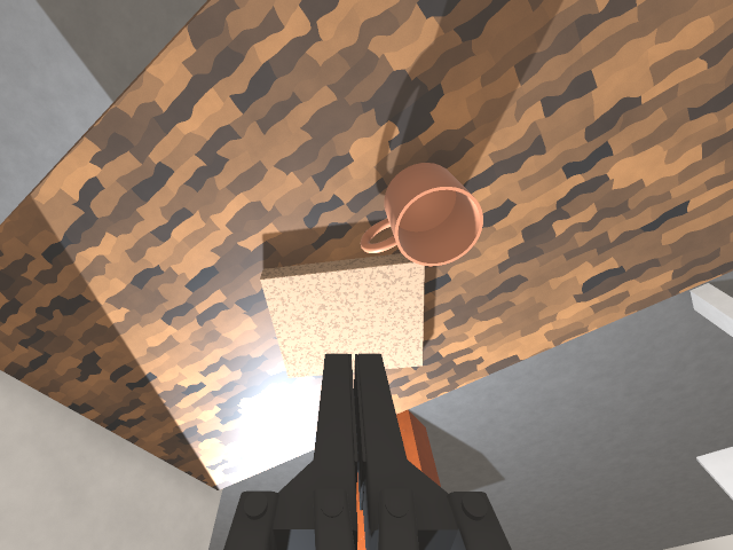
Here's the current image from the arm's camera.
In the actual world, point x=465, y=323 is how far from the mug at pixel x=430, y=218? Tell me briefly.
Around 18.0 centimeters.

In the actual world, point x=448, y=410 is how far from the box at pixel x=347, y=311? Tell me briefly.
Around 183.3 centimeters.

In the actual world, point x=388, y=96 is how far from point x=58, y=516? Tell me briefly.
Around 71.8 centimeters.

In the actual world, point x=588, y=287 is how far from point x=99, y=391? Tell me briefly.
Around 74.7 centimeters.

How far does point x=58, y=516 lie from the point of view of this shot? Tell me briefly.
Roughly 46.6 centimeters.

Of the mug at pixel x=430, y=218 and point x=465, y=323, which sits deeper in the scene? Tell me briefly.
Point x=465, y=323 is the farther one.

